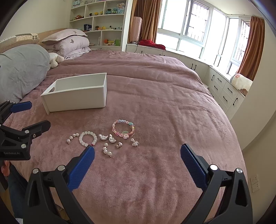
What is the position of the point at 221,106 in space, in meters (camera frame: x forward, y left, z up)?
(1.331, -1.352, 0.132)

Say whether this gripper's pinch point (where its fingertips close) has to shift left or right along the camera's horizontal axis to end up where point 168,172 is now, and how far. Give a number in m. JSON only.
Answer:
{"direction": "right", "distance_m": 0.078}

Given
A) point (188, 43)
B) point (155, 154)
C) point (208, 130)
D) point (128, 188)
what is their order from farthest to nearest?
point (188, 43)
point (208, 130)
point (155, 154)
point (128, 188)

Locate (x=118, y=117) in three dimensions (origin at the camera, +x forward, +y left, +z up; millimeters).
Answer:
(389, 74, -12)

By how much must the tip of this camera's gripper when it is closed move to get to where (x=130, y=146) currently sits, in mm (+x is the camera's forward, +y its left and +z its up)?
(181, 24, -59)

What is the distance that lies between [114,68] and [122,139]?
1.981 feet

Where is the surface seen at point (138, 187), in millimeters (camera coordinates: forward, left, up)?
(207, -1, -172)

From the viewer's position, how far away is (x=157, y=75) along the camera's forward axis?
0.719 meters

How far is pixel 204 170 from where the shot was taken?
0.203 feet

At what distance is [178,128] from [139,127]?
0.146m

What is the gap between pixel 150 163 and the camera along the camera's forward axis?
27.1 centimetres

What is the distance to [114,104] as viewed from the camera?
44.4cm

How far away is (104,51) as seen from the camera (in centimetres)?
133.9

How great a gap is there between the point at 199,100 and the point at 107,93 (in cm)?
52.8

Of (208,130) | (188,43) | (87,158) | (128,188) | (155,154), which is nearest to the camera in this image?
(87,158)

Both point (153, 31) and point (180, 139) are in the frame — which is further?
point (153, 31)

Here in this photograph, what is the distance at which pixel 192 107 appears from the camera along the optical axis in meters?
0.490

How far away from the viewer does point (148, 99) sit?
0.502 meters

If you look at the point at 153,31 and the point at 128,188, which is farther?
the point at 153,31

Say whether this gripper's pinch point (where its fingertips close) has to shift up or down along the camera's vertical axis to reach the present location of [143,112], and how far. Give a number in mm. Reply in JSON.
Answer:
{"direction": "up", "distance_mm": 44}

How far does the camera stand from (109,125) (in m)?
0.358

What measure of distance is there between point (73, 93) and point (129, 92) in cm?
27.9

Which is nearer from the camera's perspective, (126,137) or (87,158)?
(87,158)

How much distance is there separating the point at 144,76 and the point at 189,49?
234.2 cm

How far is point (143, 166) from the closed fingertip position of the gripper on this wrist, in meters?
0.166

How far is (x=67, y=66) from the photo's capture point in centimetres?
75.8

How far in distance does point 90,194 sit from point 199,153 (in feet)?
1.141
